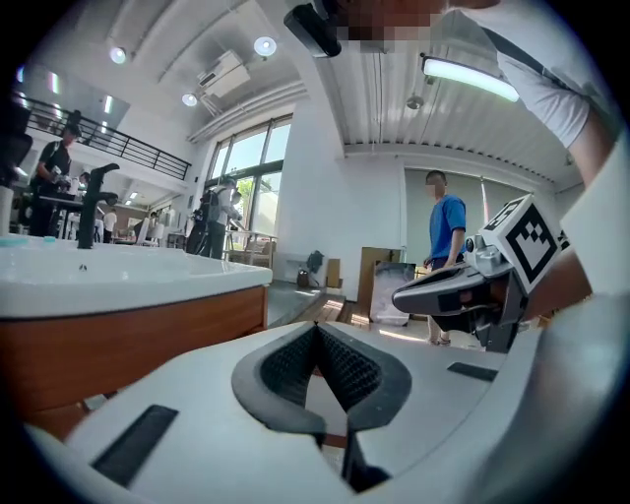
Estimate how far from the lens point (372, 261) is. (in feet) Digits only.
8.5
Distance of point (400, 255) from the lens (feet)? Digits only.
8.0
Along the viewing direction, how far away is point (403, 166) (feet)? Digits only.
8.2
